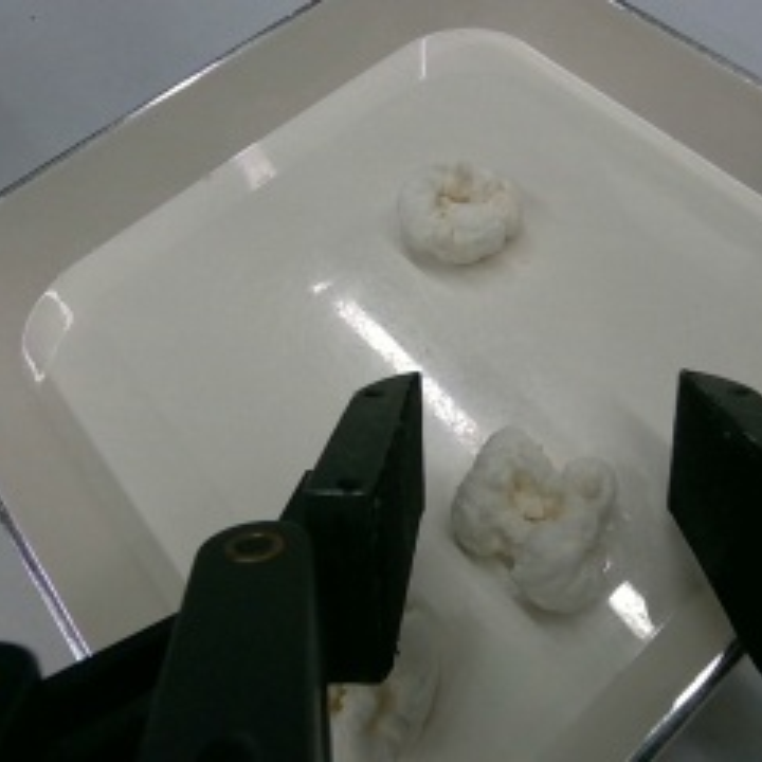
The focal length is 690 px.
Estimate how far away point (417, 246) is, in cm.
13.4
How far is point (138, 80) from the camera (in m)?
0.18
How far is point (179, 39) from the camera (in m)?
0.18
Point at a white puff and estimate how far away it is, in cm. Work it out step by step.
Location: (455, 201)
Endpoints: (398, 212), (519, 212)
Apparent size = 519 - 398 = 121 px
Physical size ~ 2.3 cm
Depth = focal length * physical size / apparent size = 690 * 2.3 / 121 = 13.1 cm
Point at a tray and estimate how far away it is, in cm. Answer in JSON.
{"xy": [182, 290], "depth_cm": 14.2}
